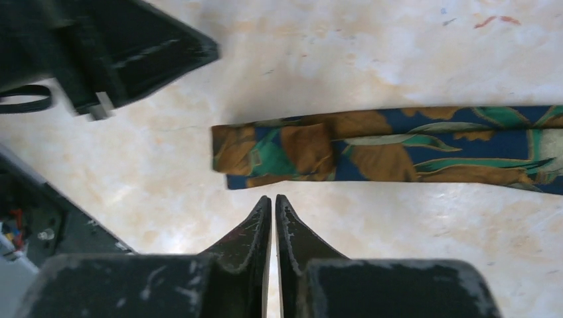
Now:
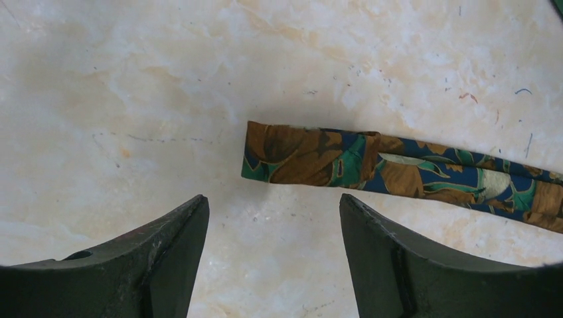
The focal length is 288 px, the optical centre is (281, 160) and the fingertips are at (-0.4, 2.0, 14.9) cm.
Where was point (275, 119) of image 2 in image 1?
[243, 102]
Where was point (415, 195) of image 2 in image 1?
[406, 179]
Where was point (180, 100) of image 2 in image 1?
[180, 100]
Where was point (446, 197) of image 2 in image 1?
[461, 177]
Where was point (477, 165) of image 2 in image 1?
[537, 125]
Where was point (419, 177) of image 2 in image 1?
[406, 156]
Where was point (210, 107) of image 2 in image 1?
[197, 102]
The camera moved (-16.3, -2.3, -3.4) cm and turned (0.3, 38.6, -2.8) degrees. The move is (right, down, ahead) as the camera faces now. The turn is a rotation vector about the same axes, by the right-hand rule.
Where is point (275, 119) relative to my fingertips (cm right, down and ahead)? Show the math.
In image 1: (243, 102)
Lens distortion: small
With the camera's turn undone = (243, 102) rotated by (-0.3, -38.6, 2.8) degrees = (-13, 71)
Parallax in x = -13 − 275 = -288 px
Pixels from centre = -13 − 281 = -294 px
Depth = (focal length × move right − pixels from centre × move ahead) / parallax = (288 × (-16.3) − (-294) × (-3.4)) / (-288) = (-4694.4 − 999.6) / (-288) = -5694 / (-288) = 19.8 cm
Right of the camera = (x − centre x) × depth / focal length = (275 − 281) × 19.8 / 288 = -0.4 cm
Down from the camera = (y − centre y) × depth / focal length = (119 − 160) × 19.8 / 288 = -2.8 cm
From the fingertips = (right, down, depth) − fingertips = (-0.4, -2.8, 19.8) − (-0.4, 2.0, 14.9) = (0.0, -4.8, 4.9) cm
If I closed now, would that point be between the fingertips? no
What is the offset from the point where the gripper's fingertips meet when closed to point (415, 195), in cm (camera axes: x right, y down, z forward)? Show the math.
In image 1: (406, 179)
Lens distortion: small
With the camera's turn undone = (406, 179) rotated by (-0.3, -38.6, 2.8) degrees = (202, 181)
Parallax in x = 202 − 415 = -213 px
Pixels from centre = 202 − 281 = -79 px
Depth = (focal length × move right − pixels from centre × move ahead) / parallax = (288 × (-16.3) − (-79) × (-3.4)) / (-213) = (-4694.4 − 268.6) / (-213) = -4963 / (-213) = 23.3 cm
Right of the camera = (x − centre x) × depth / focal length = (415 − 281) × 23.3 / 288 = 10.8 cm
Down from the camera = (y − centre y) × depth / focal length = (195 − 160) × 23.3 / 288 = 2.8 cm
From the fingertips = (right, down, depth) − fingertips = (10.8, 2.8, 23.3) − (-0.4, 2.0, 14.9) = (11.2, 0.8, 8.4) cm
If I closed now, would that point be between the fingertips? no
